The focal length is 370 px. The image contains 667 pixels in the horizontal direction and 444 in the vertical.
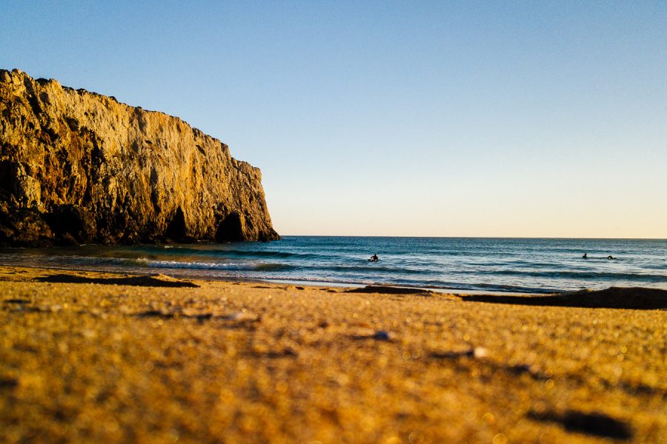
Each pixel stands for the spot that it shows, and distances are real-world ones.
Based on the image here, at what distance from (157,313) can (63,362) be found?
159cm

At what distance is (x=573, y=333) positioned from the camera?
4082 mm

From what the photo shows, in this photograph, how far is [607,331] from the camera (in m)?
4.35

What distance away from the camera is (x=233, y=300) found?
17.6 feet

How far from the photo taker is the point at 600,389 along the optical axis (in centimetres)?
238

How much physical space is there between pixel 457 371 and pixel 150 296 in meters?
4.46

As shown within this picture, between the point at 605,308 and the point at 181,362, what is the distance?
9.70 metres

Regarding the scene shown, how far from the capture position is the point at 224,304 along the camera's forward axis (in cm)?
480

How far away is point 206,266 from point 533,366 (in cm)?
2359

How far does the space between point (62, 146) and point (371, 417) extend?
147 ft

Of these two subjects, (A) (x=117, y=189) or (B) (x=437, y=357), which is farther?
(A) (x=117, y=189)

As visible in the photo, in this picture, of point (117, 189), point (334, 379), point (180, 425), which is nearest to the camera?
point (180, 425)

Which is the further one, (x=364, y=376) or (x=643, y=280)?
(x=643, y=280)

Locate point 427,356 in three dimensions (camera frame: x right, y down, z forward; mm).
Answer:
(702, 1008, 2746)

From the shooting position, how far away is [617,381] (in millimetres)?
2562

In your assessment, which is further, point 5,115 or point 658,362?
point 5,115

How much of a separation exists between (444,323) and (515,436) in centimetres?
249

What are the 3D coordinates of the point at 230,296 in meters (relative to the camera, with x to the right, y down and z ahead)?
(-1.66, 1.20, 5.92)

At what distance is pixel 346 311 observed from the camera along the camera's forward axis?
15.8 feet

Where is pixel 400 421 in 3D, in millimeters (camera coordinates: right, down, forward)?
(314, 935, 1717)

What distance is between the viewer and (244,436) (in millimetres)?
1484

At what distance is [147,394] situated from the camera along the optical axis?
1.82 meters

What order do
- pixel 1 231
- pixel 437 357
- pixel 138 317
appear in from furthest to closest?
1. pixel 1 231
2. pixel 138 317
3. pixel 437 357
